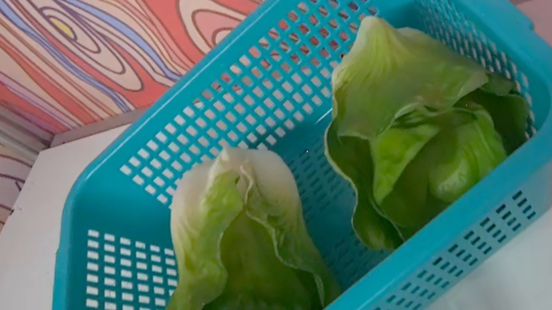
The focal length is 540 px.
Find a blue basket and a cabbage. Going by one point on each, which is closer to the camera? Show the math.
Blue basket: at (251, 98), depth ≈ 46.5 cm
Cabbage: at (427, 125), depth ≈ 27.9 cm
Comparison: 27.9 < 46.5
Answer: cabbage
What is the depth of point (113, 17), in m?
0.601
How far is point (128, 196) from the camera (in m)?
0.473
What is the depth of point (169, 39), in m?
0.616
